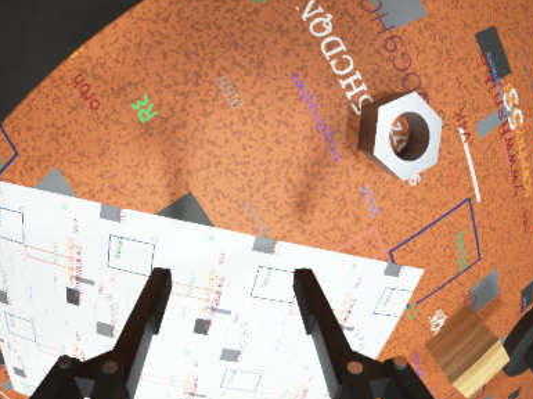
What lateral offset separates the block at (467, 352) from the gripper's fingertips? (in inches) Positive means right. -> 6.6
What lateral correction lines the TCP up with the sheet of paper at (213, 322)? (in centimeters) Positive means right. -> -1.2
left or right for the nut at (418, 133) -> right
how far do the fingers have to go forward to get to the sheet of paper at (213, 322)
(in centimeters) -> 3.2
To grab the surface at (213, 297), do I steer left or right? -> left
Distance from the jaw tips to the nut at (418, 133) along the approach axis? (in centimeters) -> 2.6
